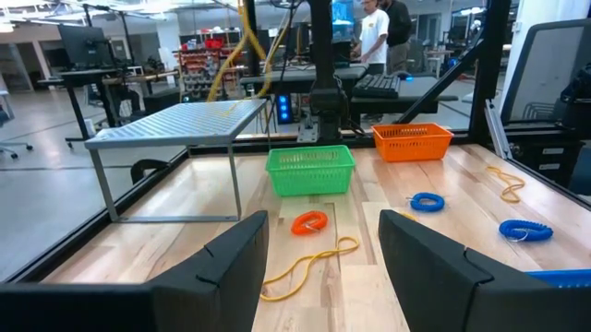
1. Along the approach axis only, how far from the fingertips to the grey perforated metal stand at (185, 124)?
roughly 15.1 inches
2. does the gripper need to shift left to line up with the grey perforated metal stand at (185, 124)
yes
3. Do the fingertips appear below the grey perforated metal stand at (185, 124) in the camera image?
yes
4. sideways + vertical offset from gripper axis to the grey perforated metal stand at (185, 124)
7.7 inches to the left / 1.6 inches down
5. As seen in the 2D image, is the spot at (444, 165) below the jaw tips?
no
